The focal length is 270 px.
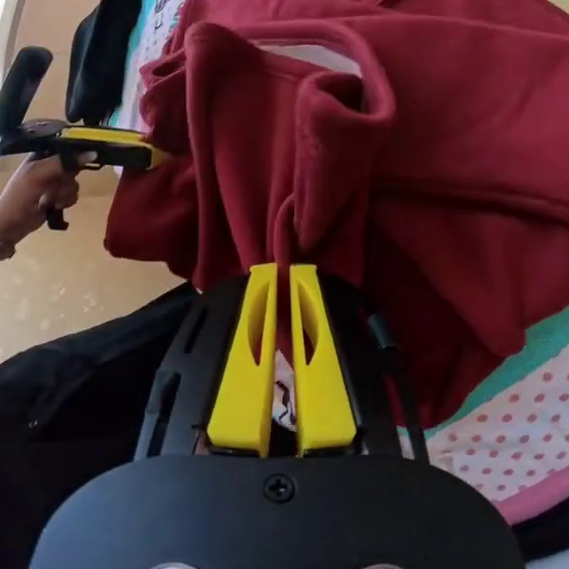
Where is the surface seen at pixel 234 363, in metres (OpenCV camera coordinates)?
(-0.014, 0.023, 0.076)

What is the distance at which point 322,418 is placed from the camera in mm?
65

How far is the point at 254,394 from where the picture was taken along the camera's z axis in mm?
69

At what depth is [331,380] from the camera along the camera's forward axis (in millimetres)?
73

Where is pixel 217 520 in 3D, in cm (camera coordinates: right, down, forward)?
(-1.2, 4.4, 4.0)

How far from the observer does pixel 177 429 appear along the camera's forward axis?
6.1cm

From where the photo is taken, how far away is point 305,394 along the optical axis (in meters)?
0.070

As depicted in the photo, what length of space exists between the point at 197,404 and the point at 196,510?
0.094ft

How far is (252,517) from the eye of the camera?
4.1cm

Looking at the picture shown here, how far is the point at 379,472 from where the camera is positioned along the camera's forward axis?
0.155 feet

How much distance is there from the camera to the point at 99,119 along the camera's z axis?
396 millimetres

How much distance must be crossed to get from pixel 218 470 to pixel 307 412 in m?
0.027

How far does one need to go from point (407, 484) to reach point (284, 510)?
2.6cm

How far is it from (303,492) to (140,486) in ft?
0.109

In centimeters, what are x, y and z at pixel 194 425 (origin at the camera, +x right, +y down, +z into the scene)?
(-2.2, 3.5, 6.2)

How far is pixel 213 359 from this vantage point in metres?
0.077
